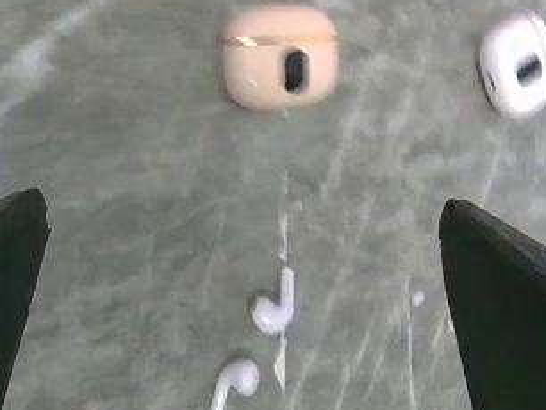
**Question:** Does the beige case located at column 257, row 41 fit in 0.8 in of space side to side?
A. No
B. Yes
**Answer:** A. No

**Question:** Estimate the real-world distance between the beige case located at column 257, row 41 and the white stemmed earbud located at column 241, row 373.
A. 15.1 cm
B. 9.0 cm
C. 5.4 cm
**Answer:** A. 15.1 cm

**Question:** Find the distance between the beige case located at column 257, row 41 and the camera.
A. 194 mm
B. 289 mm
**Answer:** B. 289 mm

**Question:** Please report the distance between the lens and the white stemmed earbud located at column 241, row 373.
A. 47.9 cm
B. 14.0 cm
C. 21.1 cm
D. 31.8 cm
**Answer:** D. 31.8 cm

